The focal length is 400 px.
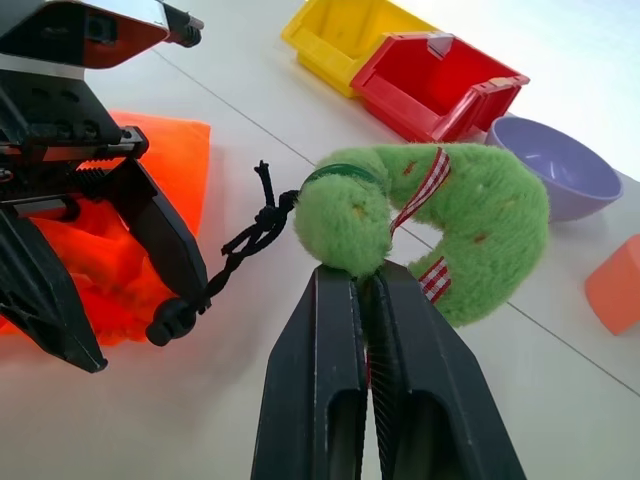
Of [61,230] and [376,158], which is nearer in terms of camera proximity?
[376,158]

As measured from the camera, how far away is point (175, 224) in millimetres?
174

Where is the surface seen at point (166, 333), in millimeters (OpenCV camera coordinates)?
(-61, 39, 162)

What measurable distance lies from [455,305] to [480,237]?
0.065 feet

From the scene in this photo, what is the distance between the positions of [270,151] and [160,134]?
10.2cm

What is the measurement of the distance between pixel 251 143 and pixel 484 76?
0.329 meters

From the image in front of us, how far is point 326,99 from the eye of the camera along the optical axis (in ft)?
1.536

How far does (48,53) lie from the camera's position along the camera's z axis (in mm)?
129

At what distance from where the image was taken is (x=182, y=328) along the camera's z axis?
0.166 m

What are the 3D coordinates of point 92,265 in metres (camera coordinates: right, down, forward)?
(-0.096, 0.011, 0.169)

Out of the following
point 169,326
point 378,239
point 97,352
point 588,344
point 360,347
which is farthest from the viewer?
point 588,344

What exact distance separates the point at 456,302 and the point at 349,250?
0.040 metres

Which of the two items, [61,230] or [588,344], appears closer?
[61,230]

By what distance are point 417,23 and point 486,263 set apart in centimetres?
51.7

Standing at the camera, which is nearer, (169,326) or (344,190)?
(344,190)

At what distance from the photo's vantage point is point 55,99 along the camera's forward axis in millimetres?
140

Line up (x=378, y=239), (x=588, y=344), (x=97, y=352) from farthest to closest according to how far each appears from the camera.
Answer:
(x=588, y=344)
(x=97, y=352)
(x=378, y=239)

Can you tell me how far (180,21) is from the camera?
16.0 centimetres

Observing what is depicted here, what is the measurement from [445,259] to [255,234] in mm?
66

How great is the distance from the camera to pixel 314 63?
0.492m

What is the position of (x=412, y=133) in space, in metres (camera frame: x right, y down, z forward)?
(0.108, -0.117, 0.434)

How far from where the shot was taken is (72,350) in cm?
12.2

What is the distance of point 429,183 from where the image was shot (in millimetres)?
110
